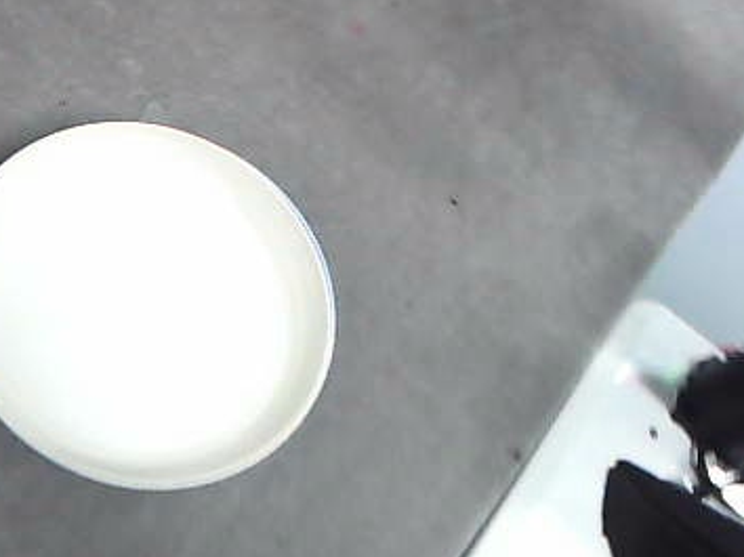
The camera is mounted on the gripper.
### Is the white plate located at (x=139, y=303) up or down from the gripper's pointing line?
down

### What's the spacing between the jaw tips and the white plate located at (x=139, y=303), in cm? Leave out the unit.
39

